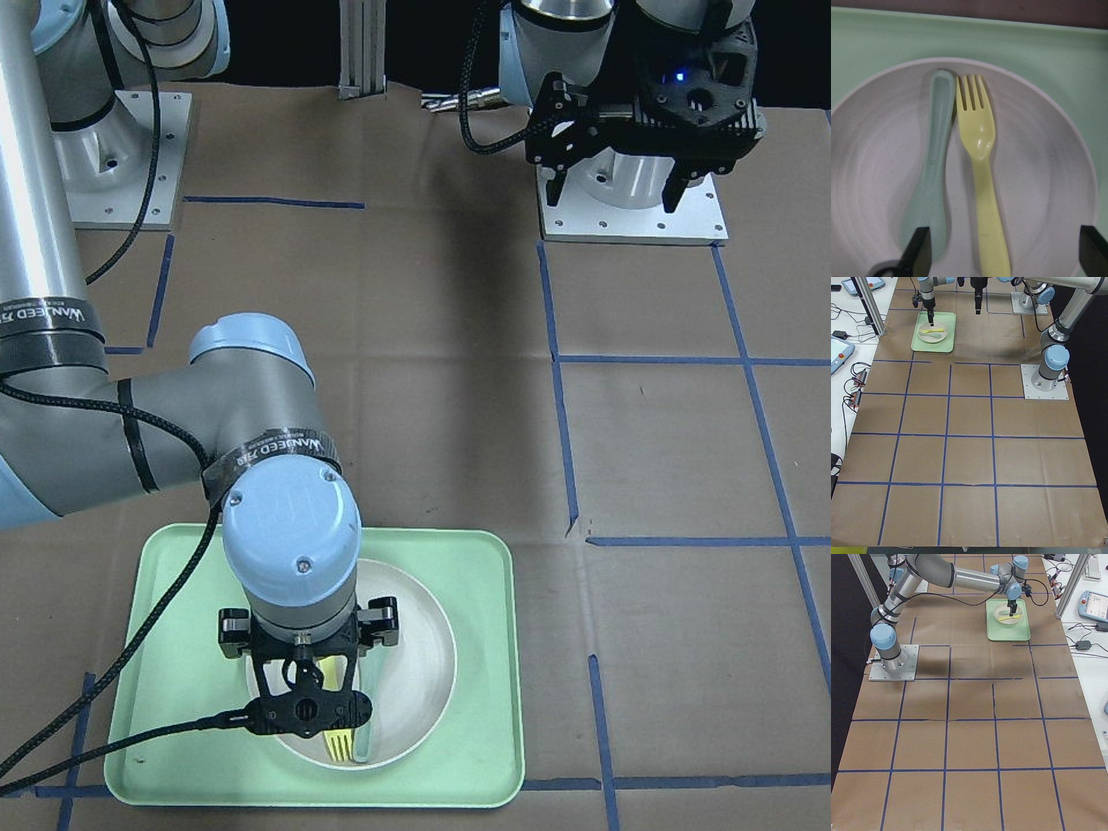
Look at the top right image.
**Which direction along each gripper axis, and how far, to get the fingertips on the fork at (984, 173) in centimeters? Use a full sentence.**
Using the gripper's own axes, the move from the fingertips to the fork at (984, 173) is 1.2 cm left, 3.1 cm up and 3.5 cm forward.

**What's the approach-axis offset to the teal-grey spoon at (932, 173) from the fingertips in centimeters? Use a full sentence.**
Projected onto the approach axis, the distance from the fingertips to the teal-grey spoon at (932, 173) comes to 4.3 cm.

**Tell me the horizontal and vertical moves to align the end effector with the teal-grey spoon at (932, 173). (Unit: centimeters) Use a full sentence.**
Aligning the claw with the teal-grey spoon at (932, 173) in the tool frame takes 5.1 cm left and 2.9 cm up.

